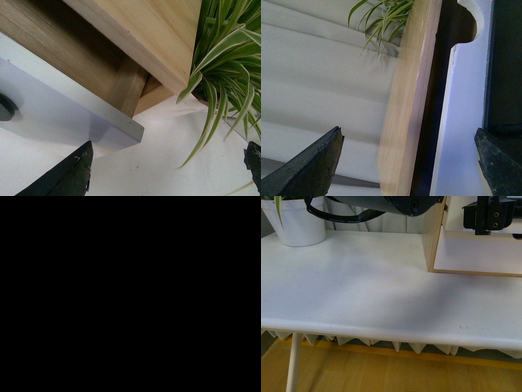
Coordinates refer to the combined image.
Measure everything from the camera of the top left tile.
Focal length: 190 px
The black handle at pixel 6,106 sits 8.6 centimetres from the gripper's fingertips.
